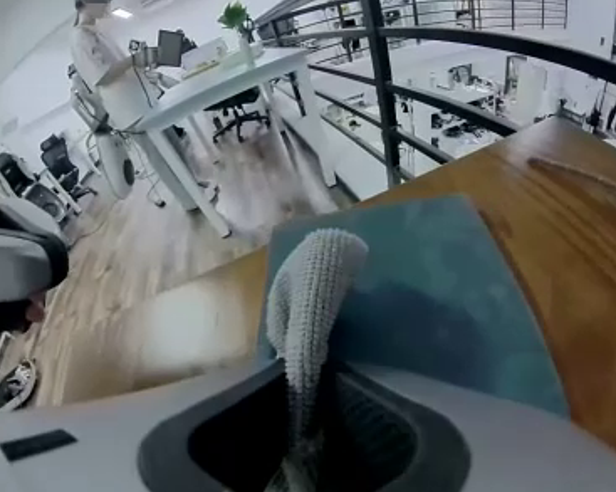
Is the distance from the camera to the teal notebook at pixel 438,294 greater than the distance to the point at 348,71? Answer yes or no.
no
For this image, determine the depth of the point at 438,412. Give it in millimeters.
approx. 61 millimeters
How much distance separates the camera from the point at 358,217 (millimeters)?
approx. 174 millimeters
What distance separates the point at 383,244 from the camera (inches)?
approx. 6.0 inches
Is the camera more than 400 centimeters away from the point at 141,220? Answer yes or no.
no
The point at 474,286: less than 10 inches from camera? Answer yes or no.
yes
